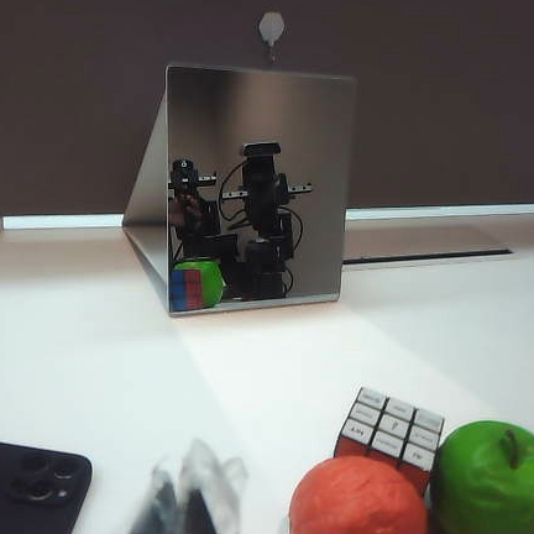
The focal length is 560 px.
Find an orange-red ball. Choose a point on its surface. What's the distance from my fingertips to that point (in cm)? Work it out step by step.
Where the fingertips would meet: pixel (178, 508), depth ≈ 9.5 cm
Orange-red ball: pixel (355, 516), depth ≈ 28.2 cm
Forward = object depth − fingertip depth = 28.2 − 9.5 = 18.7 cm
Right of the fingertips ≈ 7.0 cm
Down from the fingertips ≈ 7.8 cm
Straight-line distance = √(forward² + right² + down²) = √(18.7² + 7.0² + 7.8²) = 21.4 cm
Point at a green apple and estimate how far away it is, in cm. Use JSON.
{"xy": [501, 486], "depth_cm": 31.4}
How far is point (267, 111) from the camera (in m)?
0.535
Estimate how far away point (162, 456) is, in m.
0.388
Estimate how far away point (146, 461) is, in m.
0.381
